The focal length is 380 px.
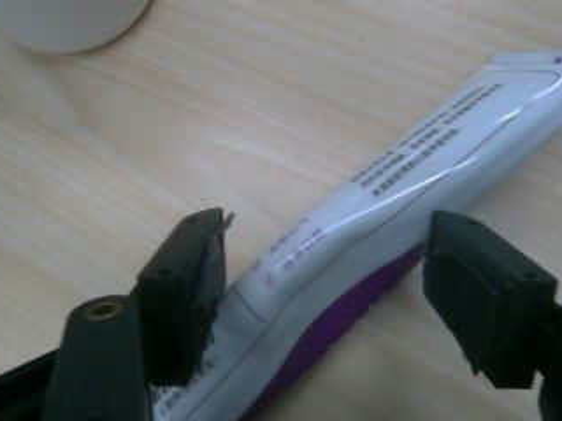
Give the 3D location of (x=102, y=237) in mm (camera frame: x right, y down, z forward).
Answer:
(-65, 10, 141)

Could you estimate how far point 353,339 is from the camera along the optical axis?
0.124 m

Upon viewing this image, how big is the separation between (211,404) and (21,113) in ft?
0.464

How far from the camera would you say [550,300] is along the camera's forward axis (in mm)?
65

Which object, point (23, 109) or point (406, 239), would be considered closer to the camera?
point (406, 239)

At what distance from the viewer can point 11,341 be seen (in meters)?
0.135

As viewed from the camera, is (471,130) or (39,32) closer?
(471,130)

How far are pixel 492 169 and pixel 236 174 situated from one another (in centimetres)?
8.4

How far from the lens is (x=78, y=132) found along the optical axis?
152 mm

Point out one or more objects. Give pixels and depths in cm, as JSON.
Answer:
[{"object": "white mug", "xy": [58, 18], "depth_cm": 14.4}]

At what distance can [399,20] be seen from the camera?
15.0cm

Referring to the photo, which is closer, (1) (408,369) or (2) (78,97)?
(1) (408,369)

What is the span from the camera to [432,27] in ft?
0.483

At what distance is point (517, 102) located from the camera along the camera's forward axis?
10.4 cm

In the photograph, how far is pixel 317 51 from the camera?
0.492 ft

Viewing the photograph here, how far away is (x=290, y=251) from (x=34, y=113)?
126 mm

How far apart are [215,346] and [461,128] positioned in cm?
8.8

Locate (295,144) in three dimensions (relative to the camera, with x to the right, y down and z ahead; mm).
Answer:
(6, -24, 142)
